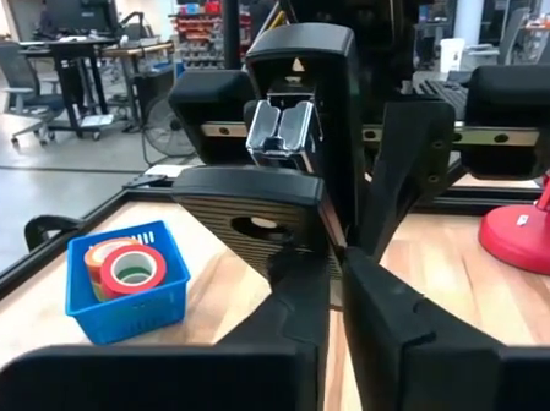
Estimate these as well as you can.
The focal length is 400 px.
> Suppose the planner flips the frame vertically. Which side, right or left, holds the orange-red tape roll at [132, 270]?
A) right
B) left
B
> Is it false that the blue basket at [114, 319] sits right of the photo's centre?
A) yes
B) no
A
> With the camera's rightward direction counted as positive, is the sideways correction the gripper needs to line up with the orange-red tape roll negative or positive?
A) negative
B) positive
A
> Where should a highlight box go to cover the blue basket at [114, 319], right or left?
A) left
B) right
A
